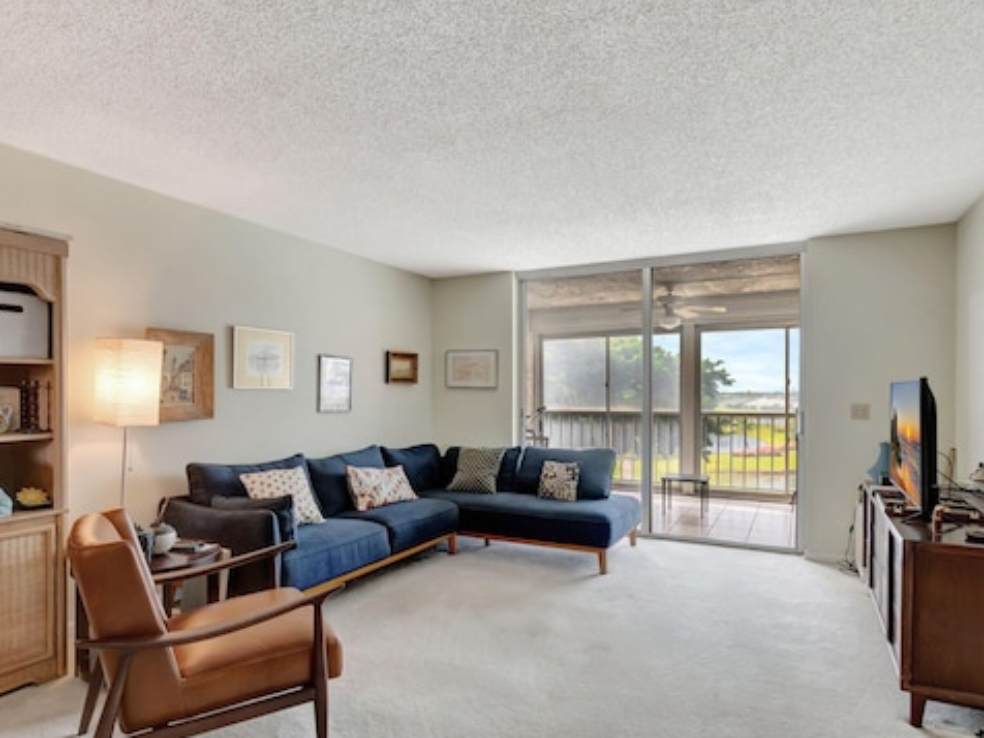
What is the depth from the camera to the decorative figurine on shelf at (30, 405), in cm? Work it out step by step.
Edges: (30, 379), (30, 432)
Real size across the line of sight ≈ 23.4 cm
Apparent size = 432 − 379 = 53 px
Focal length ≈ 610 px
Distance = focal length × real size / apparent size = 610 × 23.4 / 53 = 269.3 cm
